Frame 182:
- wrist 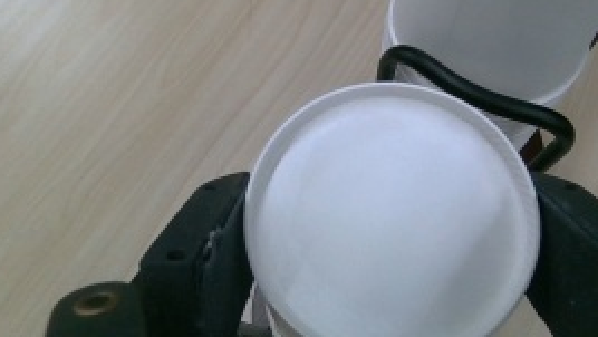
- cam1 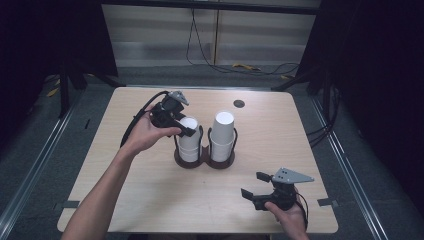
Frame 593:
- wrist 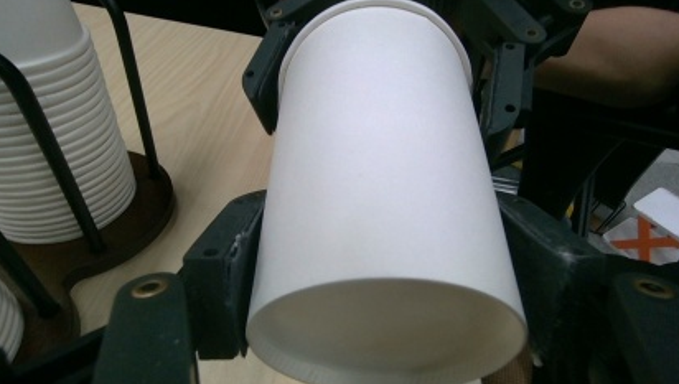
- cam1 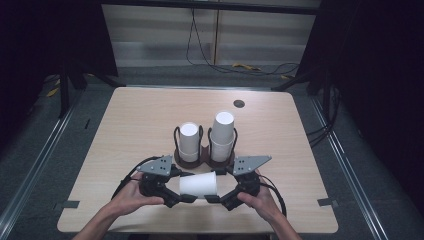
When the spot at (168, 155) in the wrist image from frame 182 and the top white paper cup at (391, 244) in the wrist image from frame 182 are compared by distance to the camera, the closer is the top white paper cup at (391, 244) in the wrist image from frame 182.
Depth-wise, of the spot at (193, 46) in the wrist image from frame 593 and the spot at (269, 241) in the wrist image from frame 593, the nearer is the spot at (269, 241) in the wrist image from frame 593.
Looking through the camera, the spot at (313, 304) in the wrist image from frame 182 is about 0.081 m away.
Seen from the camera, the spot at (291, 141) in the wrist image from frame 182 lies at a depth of 0.089 m.
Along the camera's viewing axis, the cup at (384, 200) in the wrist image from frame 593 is 0.060 m out.
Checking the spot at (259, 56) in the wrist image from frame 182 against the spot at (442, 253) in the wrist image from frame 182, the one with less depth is the spot at (442, 253) in the wrist image from frame 182.
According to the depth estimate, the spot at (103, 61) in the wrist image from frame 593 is 0.376 m from the camera.
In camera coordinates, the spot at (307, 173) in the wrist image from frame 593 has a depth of 0.069 m.
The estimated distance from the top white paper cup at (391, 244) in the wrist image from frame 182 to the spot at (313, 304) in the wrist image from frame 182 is 0.017 m.
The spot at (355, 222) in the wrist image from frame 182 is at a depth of 0.084 m.
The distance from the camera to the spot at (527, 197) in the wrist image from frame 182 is 0.080 m.
